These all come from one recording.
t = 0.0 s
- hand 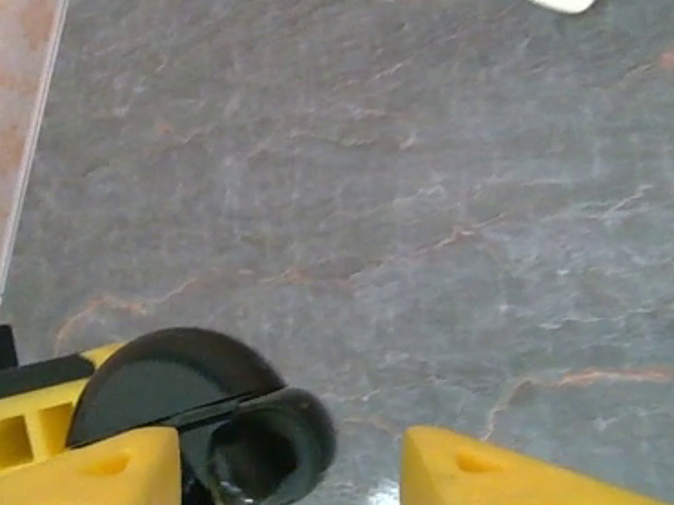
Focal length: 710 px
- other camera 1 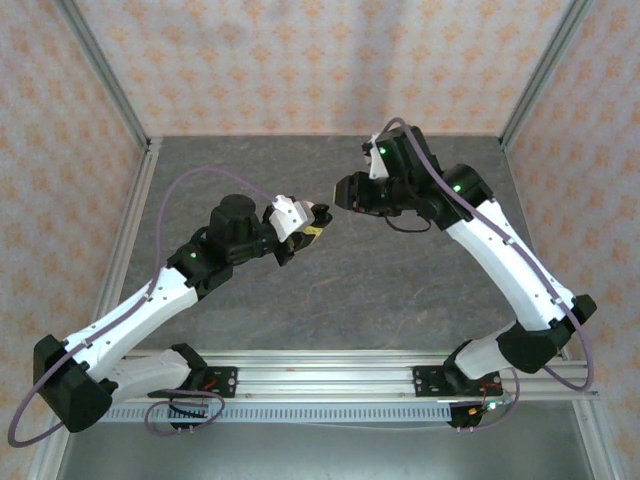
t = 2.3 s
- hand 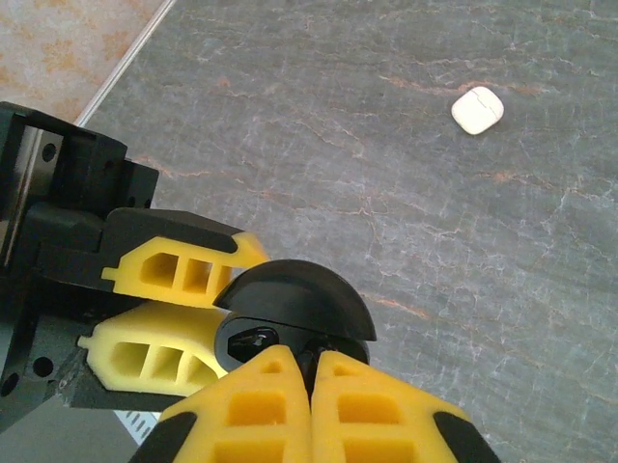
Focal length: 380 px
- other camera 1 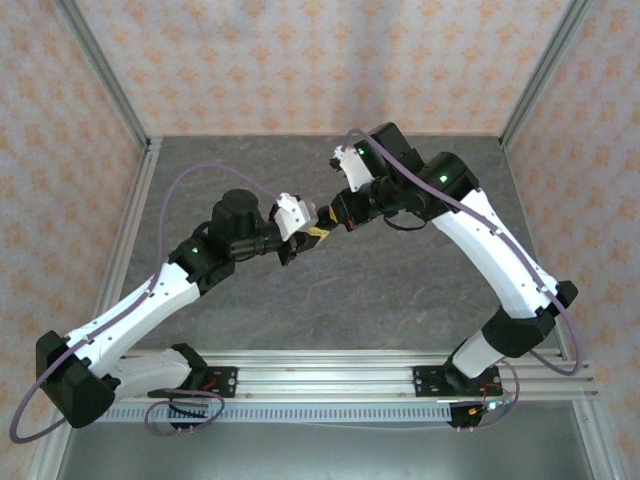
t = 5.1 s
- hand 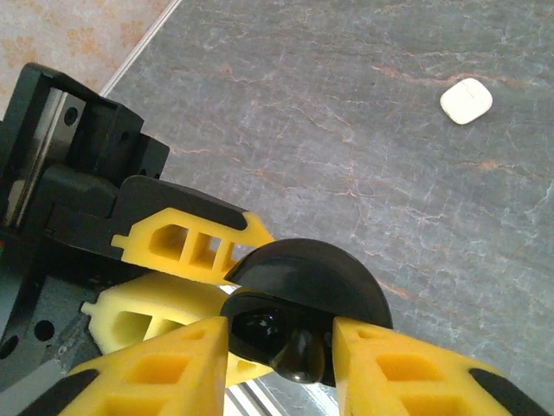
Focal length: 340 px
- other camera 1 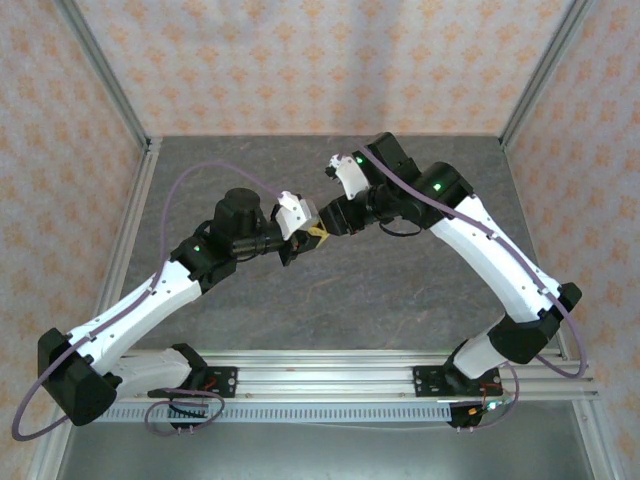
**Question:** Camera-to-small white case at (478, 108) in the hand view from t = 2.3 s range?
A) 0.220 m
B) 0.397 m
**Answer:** B

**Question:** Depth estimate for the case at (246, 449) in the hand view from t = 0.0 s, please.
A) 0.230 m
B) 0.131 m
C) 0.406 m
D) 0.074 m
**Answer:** B

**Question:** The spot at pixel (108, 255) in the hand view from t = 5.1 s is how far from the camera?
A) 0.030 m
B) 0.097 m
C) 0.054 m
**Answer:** B

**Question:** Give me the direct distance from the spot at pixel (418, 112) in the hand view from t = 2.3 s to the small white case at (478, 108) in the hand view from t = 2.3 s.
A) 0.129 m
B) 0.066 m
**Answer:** B

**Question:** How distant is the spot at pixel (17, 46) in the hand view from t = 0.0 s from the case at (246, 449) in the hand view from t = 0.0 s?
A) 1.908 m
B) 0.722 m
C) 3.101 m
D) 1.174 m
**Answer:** B

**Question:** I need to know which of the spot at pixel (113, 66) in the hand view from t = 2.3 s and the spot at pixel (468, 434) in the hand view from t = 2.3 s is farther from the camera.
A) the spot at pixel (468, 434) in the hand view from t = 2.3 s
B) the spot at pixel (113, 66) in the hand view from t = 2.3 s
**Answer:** B

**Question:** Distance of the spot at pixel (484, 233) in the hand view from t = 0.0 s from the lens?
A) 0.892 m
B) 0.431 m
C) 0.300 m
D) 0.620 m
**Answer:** B

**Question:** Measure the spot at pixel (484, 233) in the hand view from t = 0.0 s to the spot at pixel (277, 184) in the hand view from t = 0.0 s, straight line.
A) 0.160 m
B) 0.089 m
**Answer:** A

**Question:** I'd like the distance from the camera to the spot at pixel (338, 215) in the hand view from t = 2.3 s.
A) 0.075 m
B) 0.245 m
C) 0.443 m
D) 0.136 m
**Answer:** C

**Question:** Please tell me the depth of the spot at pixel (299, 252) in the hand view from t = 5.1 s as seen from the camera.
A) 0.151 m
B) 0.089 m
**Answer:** B

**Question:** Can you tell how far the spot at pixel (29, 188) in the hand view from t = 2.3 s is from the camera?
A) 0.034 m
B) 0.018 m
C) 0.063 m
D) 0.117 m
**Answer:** D

